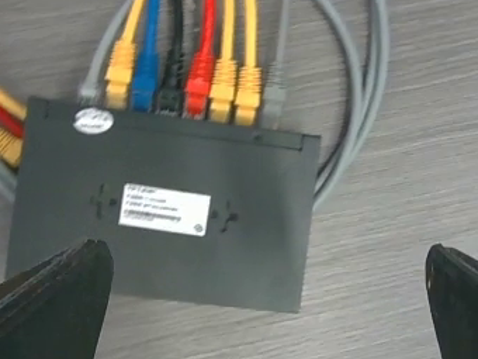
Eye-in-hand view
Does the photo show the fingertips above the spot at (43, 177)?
no

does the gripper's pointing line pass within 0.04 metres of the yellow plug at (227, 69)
no

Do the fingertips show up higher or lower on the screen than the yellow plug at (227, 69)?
lower

